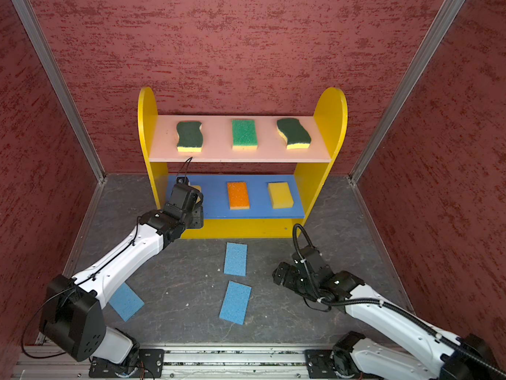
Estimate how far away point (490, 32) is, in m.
0.653
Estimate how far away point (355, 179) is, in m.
1.262
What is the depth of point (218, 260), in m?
0.970
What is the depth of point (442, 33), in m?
0.784
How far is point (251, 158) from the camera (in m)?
0.711
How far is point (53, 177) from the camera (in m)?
0.926
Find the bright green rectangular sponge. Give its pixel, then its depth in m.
(244, 137), 0.732 m
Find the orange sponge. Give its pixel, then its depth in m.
(238, 193), 0.959 m
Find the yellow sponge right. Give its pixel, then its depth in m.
(281, 197), 0.941 m
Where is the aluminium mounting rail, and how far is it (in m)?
(31, 362), 0.780 m
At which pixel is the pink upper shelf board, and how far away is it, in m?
(217, 131), 0.777 m
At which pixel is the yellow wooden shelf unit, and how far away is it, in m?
(147, 104), 0.652 m
